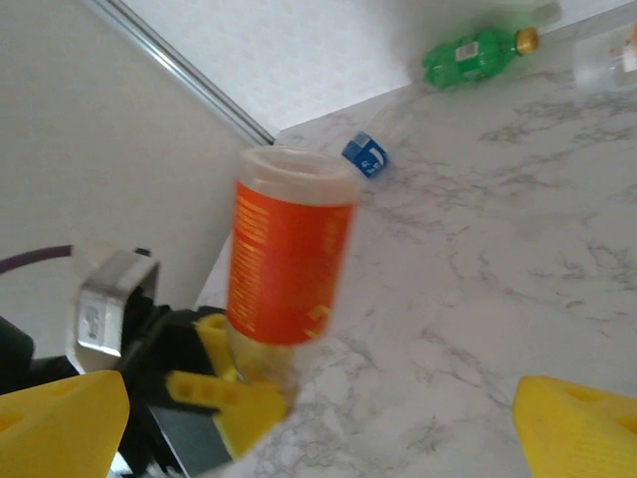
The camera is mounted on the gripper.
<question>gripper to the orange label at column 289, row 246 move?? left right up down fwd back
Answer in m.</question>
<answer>left by 0.013 meters; up by 0.002 meters; forward by 0.077 meters</answer>
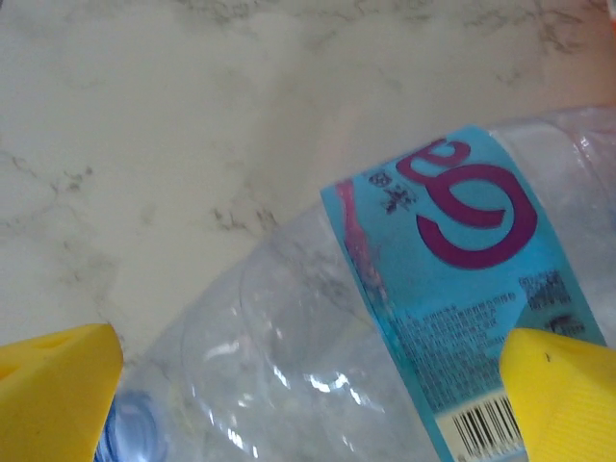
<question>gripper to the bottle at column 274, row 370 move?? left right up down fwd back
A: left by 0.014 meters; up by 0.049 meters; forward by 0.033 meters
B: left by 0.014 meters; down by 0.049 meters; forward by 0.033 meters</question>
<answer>B</answer>
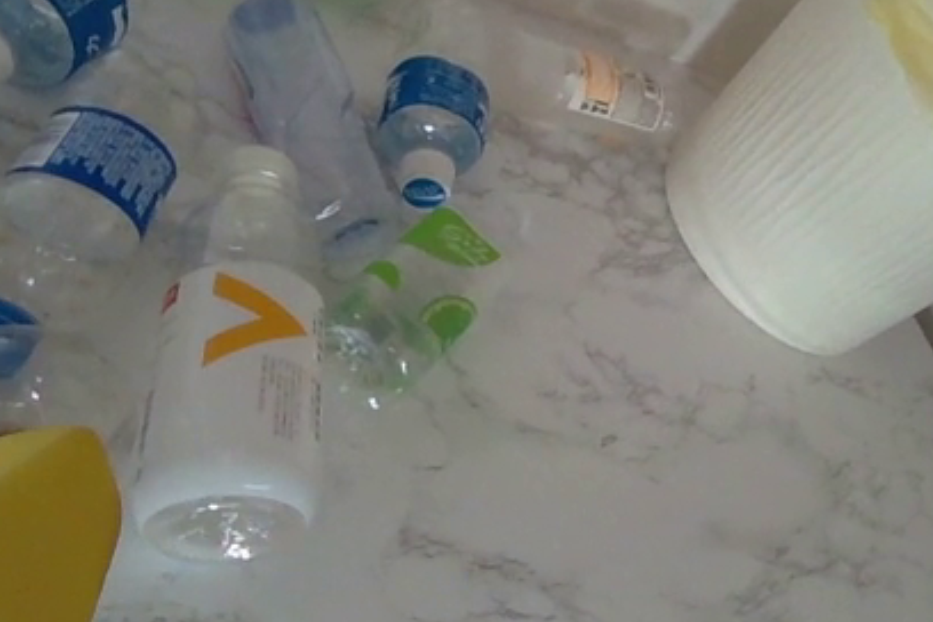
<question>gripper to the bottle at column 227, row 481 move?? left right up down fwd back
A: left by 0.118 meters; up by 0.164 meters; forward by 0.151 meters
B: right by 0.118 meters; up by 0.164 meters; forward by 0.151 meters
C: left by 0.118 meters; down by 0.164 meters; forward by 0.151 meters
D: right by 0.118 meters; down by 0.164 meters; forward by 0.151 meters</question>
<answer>C</answer>
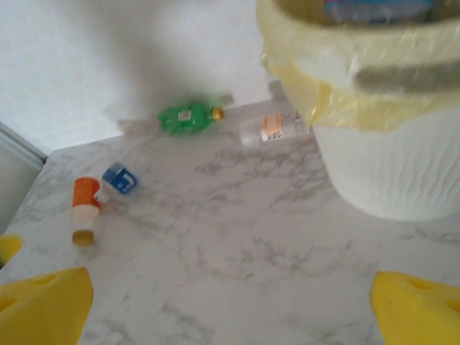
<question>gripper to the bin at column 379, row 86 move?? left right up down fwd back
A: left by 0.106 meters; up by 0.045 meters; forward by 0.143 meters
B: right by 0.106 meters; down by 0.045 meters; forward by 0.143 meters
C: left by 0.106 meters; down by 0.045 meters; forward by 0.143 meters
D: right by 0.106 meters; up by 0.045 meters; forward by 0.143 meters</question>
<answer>D</answer>
